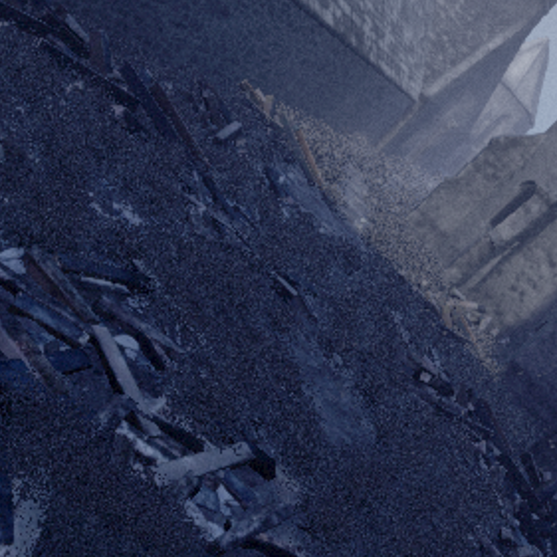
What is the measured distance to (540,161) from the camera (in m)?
20.9

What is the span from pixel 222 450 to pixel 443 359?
892cm

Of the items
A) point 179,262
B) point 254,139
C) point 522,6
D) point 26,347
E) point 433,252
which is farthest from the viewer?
point 522,6

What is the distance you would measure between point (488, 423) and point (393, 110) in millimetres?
19338

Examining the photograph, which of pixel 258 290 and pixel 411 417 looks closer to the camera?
pixel 258 290

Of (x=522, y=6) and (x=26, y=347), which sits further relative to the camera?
(x=522, y=6)

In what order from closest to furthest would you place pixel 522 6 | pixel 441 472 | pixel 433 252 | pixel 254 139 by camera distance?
pixel 441 472 → pixel 254 139 → pixel 433 252 → pixel 522 6

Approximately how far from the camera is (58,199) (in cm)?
723

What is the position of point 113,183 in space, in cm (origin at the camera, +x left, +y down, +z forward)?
(215, -115, 905)

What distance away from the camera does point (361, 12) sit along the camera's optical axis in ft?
70.5

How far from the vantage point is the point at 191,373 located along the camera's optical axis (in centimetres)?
655

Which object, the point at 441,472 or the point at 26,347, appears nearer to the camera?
the point at 26,347

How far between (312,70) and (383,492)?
15.7 metres

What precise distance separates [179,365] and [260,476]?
1.44 metres

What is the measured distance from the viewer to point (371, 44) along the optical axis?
2256 centimetres

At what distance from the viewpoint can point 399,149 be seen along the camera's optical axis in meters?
33.3

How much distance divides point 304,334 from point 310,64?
12584mm

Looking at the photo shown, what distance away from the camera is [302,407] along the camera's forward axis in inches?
300

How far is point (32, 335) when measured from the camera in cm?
577

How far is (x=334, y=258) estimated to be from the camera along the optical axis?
13911 millimetres

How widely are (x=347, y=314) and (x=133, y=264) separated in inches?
171

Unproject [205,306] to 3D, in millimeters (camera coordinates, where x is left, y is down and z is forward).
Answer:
(854, 389, 7690)

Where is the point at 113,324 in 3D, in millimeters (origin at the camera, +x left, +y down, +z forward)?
(1692, 528, 6754)
